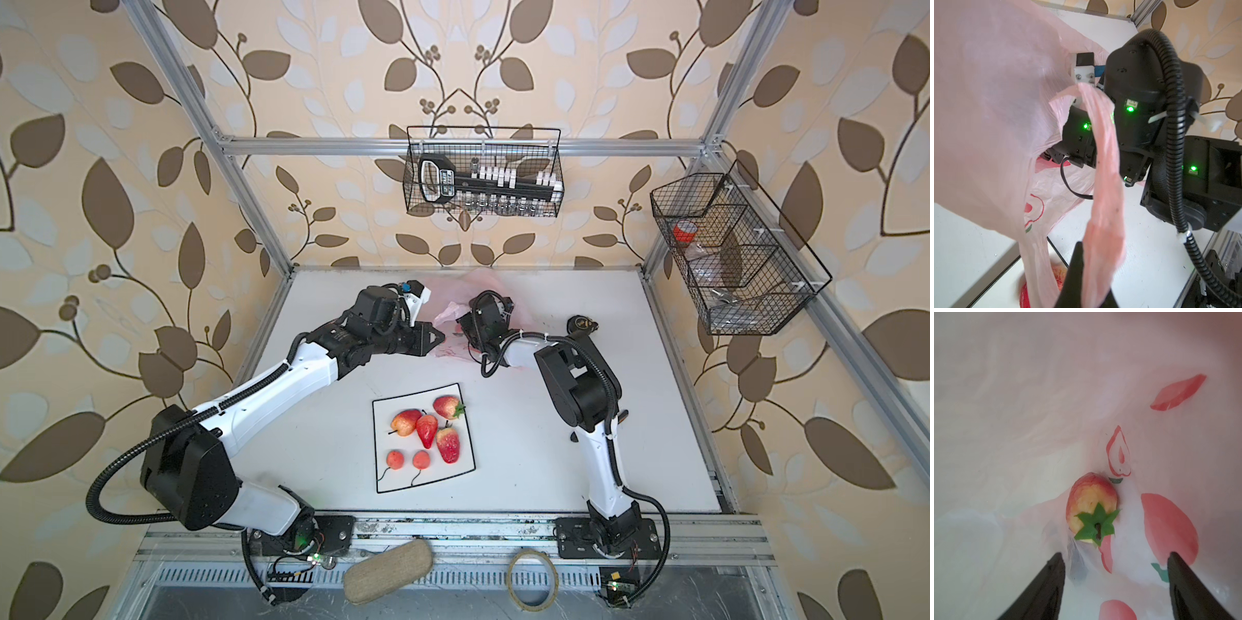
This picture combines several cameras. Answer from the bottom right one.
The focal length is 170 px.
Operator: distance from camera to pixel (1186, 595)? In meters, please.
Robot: Looks like 0.065 m.
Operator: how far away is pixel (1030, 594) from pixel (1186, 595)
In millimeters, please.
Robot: About 61 mm.
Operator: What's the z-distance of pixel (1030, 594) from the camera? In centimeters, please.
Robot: Estimated at 7.0 cm.
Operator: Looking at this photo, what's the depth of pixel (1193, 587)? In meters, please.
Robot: Looks like 0.063 m.
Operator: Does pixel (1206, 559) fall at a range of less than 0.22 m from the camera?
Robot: yes
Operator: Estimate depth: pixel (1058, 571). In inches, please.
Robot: Around 3.4 in.
